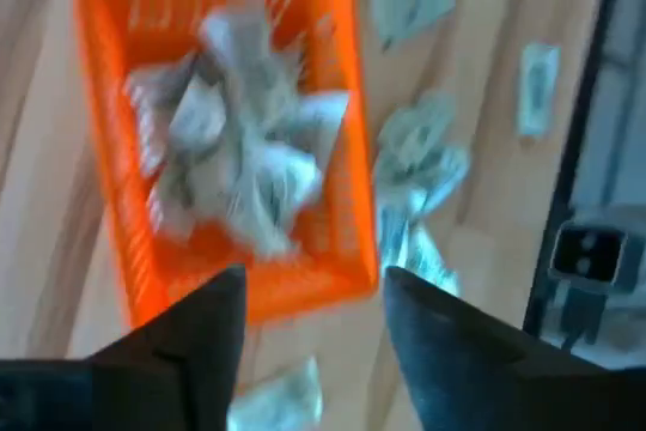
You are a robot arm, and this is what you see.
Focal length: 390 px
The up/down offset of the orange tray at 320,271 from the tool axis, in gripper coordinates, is 4.0 cm down.
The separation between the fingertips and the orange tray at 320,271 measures 9.6 cm.
